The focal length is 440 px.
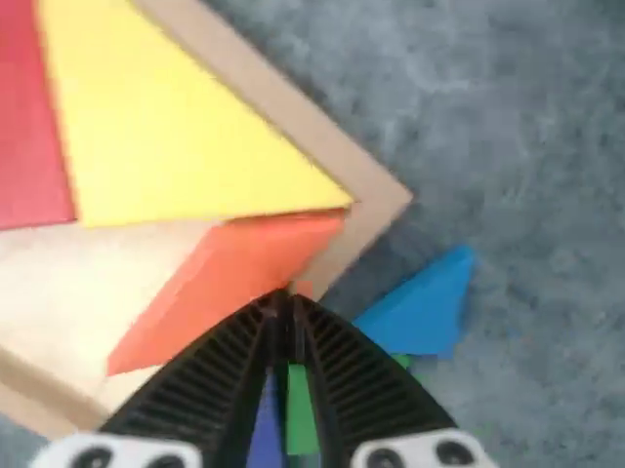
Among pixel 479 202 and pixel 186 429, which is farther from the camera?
pixel 479 202

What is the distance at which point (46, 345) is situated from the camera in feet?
0.420

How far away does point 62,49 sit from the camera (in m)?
0.099

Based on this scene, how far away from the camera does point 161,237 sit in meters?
0.118

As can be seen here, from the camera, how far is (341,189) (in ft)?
0.359

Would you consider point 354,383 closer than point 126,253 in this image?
Yes

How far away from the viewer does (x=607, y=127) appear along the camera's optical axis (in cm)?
11.6

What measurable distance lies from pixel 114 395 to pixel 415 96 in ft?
0.397

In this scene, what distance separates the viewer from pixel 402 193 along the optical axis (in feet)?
0.365

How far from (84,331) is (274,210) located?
0.220 feet

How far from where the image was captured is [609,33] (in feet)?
0.359

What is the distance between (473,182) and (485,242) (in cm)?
1.8

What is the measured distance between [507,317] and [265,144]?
0.286 ft

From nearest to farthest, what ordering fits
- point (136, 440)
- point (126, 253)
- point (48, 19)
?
point (136, 440), point (48, 19), point (126, 253)

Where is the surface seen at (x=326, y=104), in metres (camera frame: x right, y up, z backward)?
(0.005, 0.032, -0.113)

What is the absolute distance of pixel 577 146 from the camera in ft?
0.384

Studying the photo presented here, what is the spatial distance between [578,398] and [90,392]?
0.150 m

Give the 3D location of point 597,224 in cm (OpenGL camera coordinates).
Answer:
(8.0, 0.1, -12.3)

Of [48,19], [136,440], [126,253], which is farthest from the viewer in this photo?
[126,253]

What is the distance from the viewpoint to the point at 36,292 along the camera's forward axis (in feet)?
0.406

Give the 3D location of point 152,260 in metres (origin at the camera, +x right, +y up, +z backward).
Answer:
(-0.042, -0.009, -0.120)

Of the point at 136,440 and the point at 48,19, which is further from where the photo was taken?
the point at 48,19

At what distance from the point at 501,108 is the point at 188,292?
0.093 m
